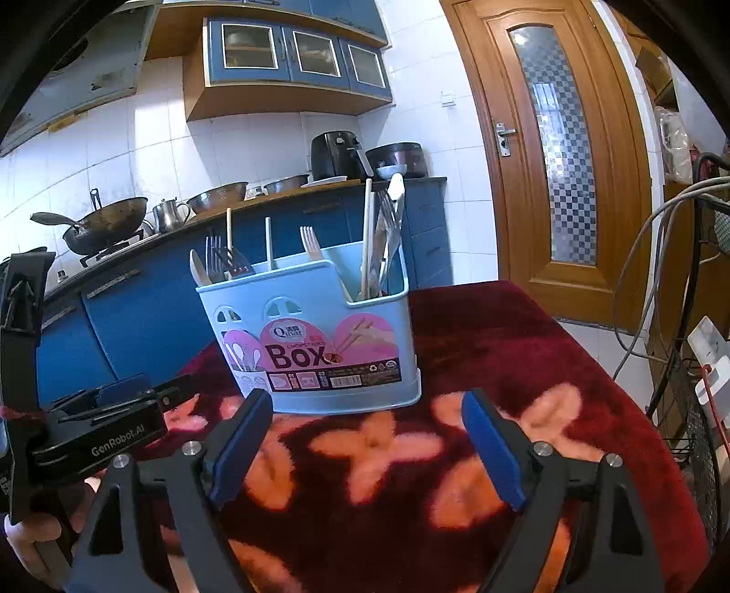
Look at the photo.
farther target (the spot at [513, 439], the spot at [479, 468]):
The spot at [479, 468]
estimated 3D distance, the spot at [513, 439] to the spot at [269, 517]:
163 mm
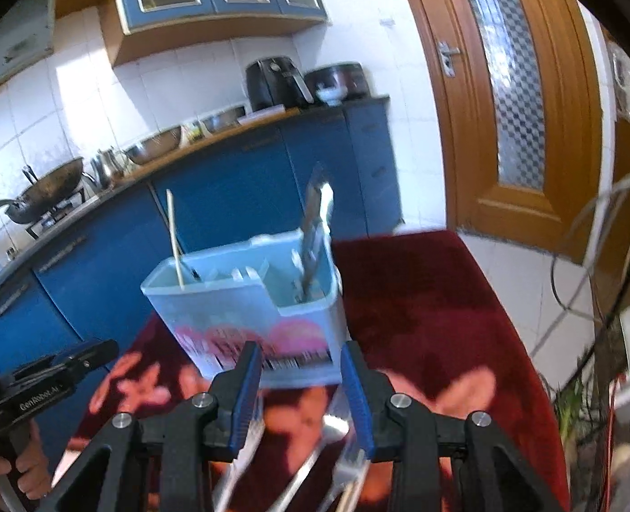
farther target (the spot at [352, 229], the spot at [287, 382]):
The spot at [352, 229]
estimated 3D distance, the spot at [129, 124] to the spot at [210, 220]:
676 mm
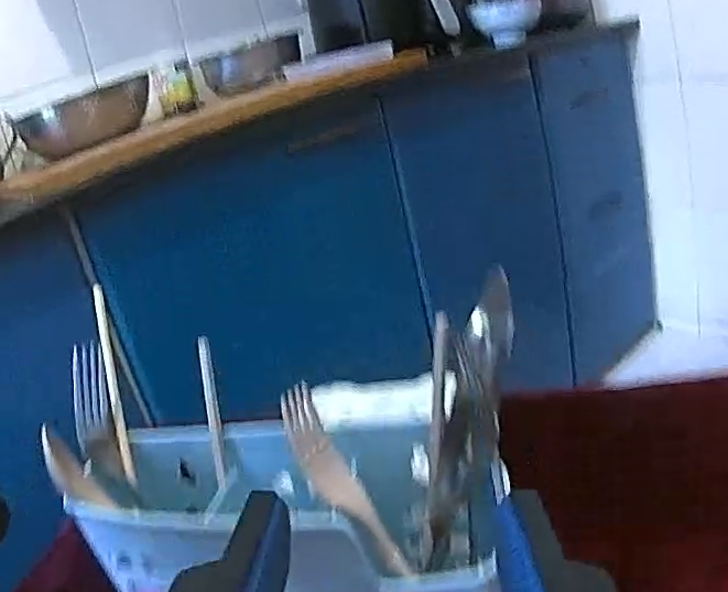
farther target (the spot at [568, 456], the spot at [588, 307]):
The spot at [588, 307]
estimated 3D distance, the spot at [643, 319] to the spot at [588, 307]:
300 mm
